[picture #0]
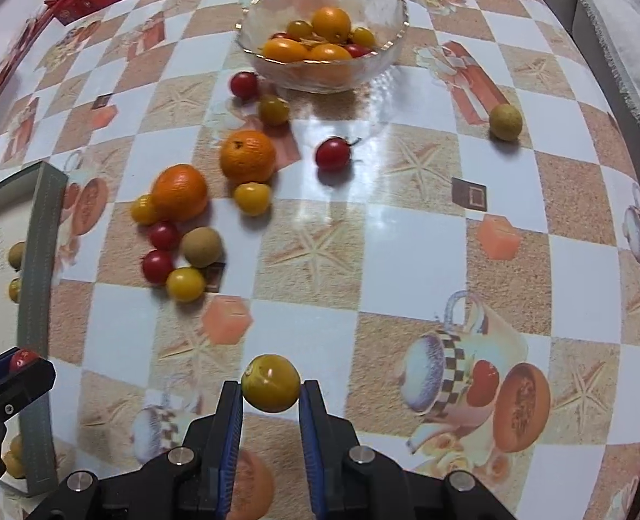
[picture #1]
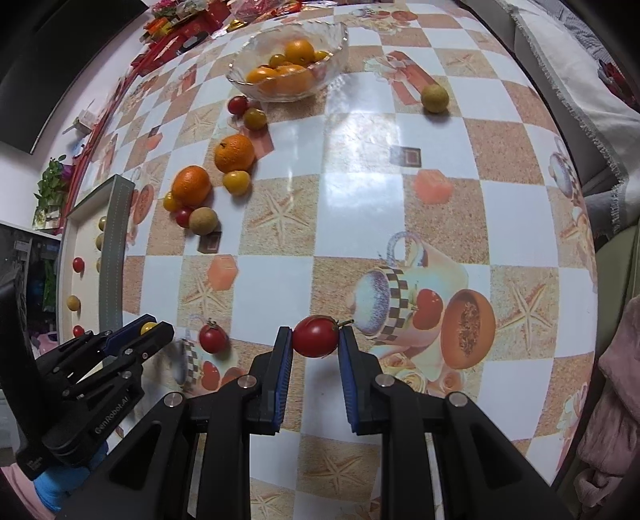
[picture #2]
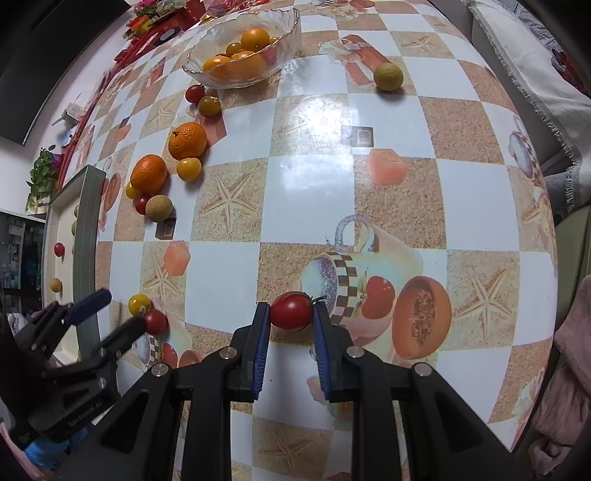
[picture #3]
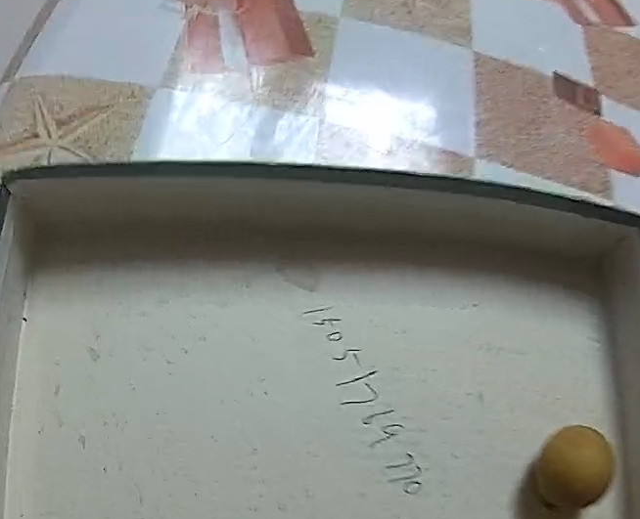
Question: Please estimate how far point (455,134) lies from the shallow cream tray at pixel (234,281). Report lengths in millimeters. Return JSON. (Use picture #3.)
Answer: {"value_mm": 113}

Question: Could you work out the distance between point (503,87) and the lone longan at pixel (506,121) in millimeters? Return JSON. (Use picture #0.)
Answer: {"value_mm": 64}

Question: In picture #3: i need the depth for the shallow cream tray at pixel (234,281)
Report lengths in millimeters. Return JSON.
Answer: {"value_mm": 187}

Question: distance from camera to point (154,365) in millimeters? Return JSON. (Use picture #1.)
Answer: {"value_mm": 200}

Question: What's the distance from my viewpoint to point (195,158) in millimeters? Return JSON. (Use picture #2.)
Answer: {"value_mm": 165}

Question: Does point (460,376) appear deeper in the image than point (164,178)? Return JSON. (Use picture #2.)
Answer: {"value": false}

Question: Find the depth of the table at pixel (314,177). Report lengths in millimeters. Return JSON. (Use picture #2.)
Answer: {"value_mm": 151}

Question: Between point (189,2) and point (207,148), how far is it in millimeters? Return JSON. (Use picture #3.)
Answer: {"value_mm": 86}

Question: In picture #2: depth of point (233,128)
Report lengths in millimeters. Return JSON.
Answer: {"value_mm": 177}

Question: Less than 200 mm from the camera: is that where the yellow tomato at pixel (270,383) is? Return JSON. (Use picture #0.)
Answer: {"value": true}

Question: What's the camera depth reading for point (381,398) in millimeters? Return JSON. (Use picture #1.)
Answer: {"value_mm": 69}

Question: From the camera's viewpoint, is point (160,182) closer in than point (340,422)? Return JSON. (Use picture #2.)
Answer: {"value": false}

